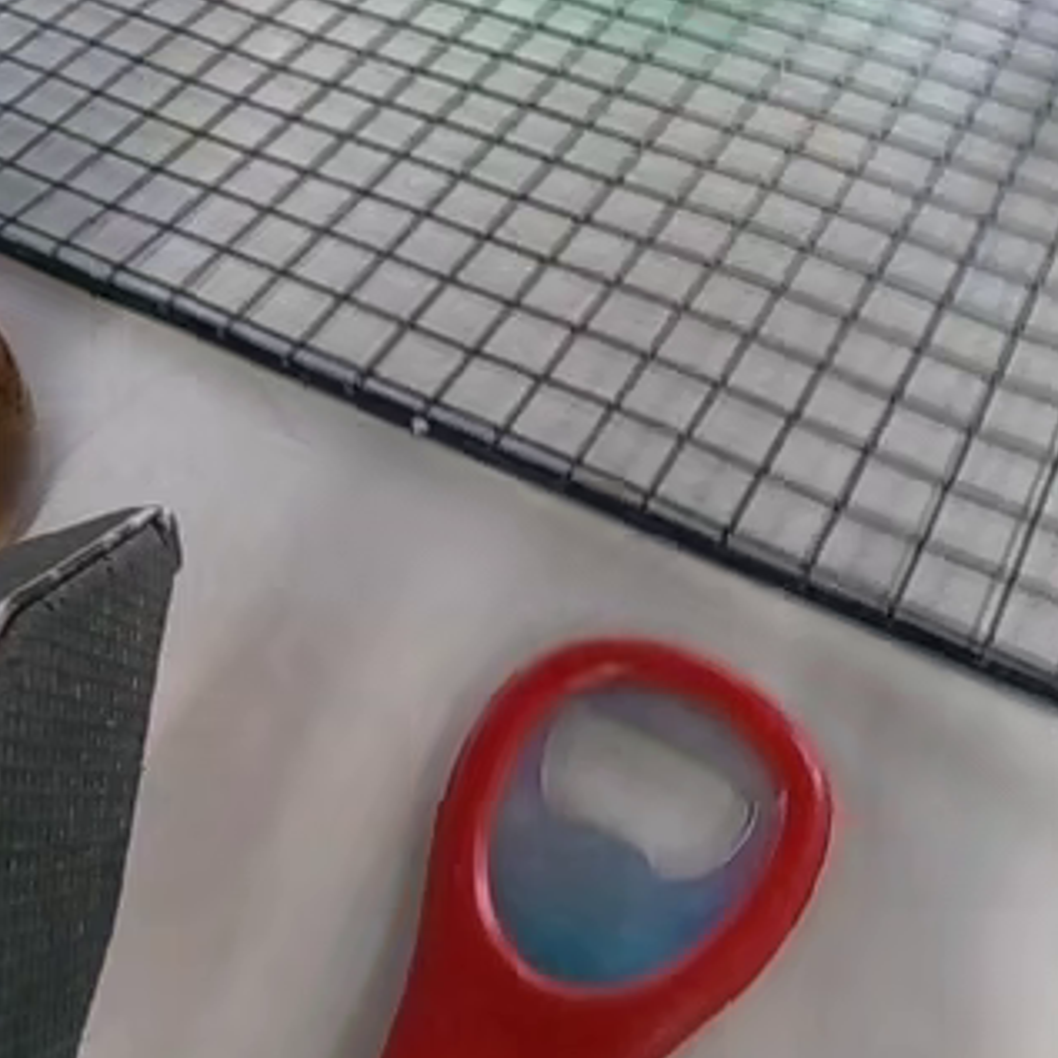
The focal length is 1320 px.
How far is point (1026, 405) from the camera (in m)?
0.207
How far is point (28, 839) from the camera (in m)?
0.074
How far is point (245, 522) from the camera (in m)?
0.193
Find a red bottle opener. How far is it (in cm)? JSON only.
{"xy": [572, 959], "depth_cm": 15.1}
